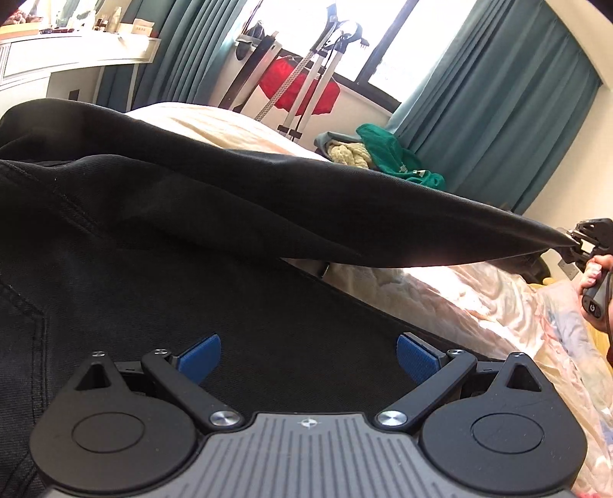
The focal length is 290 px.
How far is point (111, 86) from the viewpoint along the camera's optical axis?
4.067ft

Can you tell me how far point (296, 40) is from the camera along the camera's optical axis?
4.665 ft

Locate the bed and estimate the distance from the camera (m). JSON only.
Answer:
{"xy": [479, 307], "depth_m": 0.531}

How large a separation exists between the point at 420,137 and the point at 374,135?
14.11 inches

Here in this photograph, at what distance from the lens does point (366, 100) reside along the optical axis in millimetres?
1533

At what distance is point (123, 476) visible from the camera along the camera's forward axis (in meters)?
0.036

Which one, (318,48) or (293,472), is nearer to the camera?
(293,472)

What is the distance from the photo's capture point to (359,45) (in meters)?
0.843

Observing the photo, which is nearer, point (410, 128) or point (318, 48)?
point (318, 48)

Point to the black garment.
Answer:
[161,238]

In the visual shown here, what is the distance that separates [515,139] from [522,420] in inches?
87.13

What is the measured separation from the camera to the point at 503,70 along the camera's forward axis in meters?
1.191

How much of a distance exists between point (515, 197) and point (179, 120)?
7.461 feet

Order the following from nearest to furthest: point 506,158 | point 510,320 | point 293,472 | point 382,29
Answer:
point 293,472, point 510,320, point 382,29, point 506,158

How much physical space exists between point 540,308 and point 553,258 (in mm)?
1054

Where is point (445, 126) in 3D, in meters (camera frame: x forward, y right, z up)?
(1.485, 0.844, 0.885)

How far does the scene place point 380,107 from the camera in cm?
155.3

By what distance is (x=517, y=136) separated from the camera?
146.8cm

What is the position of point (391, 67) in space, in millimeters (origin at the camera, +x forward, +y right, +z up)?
(1474, 533, 1308)
